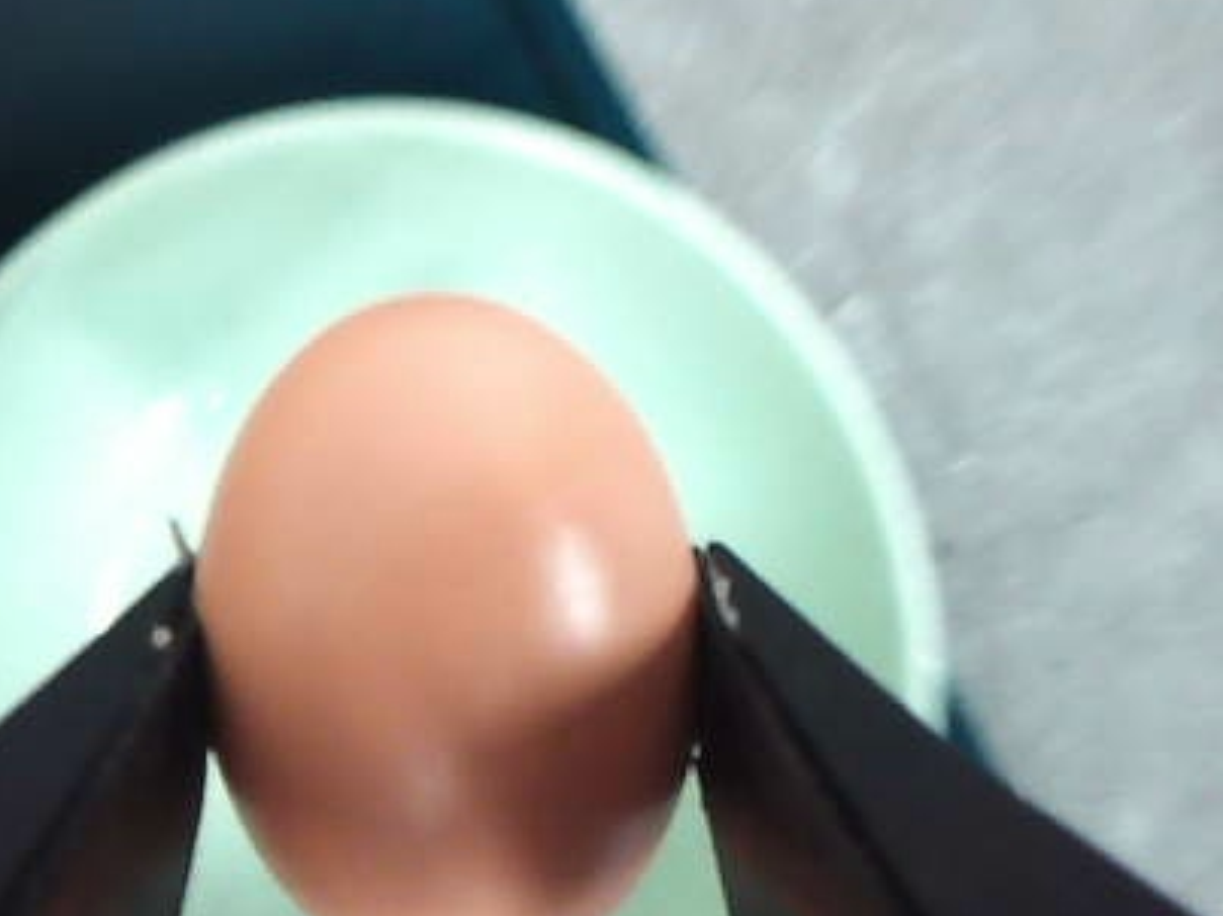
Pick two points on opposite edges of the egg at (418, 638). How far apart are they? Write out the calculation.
Actual span ≈ 3.8 cm
Edge pixels: (207, 638), (693, 638)
Apparent span = 693 − 207 = 486 px
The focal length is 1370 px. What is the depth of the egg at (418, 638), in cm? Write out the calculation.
Depth = focal length × actual span / apparent span = 1370 × 3.8 / 486 = 10.7 cm
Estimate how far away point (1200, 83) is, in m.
0.302
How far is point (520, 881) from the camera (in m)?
0.102
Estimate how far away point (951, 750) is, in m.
0.091
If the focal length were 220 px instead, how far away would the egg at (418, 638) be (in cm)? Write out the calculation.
Depth = focal length × actual span / apparent span = 220 × 3.8 / 486 = 1.7 cm
